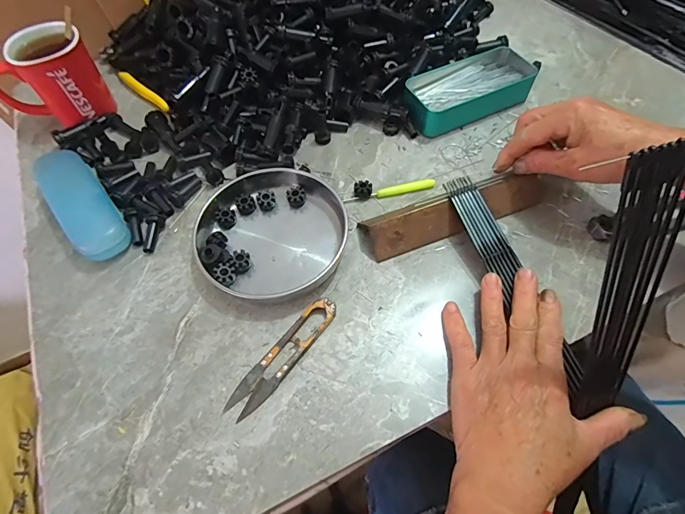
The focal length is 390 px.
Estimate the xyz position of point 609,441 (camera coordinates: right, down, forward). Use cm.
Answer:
(19.1, 13.2, 28.1)

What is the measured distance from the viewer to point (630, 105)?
1.615ft

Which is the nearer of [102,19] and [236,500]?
[236,500]

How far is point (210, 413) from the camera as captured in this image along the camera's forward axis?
30.7cm

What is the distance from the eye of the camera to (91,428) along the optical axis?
306mm

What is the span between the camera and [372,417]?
11.94 inches

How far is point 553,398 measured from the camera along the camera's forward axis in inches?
10.81

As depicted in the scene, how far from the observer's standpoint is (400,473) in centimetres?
45.8

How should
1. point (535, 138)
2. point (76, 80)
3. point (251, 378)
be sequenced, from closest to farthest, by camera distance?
point (251, 378)
point (535, 138)
point (76, 80)

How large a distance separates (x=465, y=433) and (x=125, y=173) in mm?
425

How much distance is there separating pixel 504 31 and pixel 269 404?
1.996 ft

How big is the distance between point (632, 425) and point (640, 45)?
21.44 inches

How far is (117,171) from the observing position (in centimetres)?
43.6

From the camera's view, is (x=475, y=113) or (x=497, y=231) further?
(x=475, y=113)

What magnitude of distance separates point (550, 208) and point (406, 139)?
17.4cm

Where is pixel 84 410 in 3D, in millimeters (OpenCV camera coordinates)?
(-205, 122, 312)

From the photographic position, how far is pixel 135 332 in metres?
0.344

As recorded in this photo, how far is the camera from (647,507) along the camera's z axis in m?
0.442

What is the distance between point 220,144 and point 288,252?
0.152 meters

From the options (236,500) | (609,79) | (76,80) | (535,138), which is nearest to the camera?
(236,500)

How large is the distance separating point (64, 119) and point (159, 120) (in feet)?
0.395

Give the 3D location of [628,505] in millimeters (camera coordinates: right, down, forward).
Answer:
(333, 290, 458)
